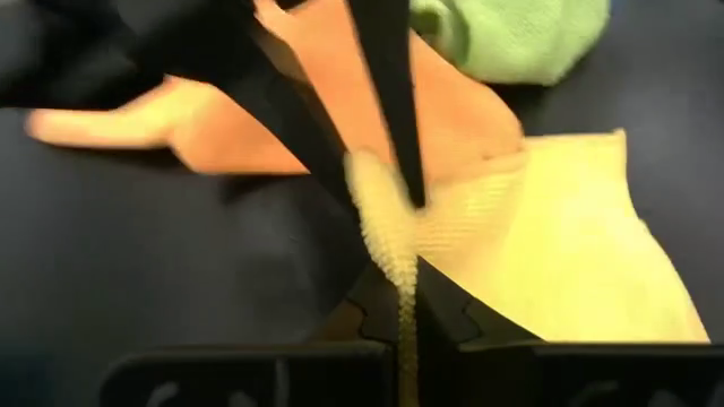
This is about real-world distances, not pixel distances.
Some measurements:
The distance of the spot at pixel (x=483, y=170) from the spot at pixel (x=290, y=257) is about 11.1 cm.
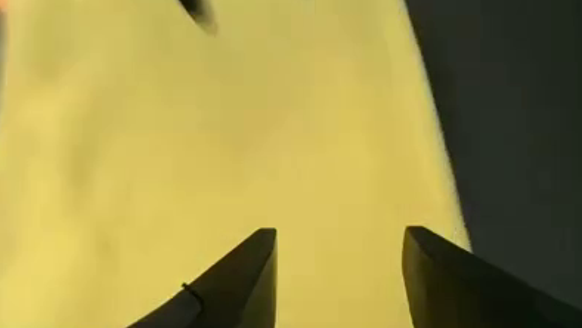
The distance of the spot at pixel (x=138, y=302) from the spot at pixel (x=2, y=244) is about 7.1 cm.
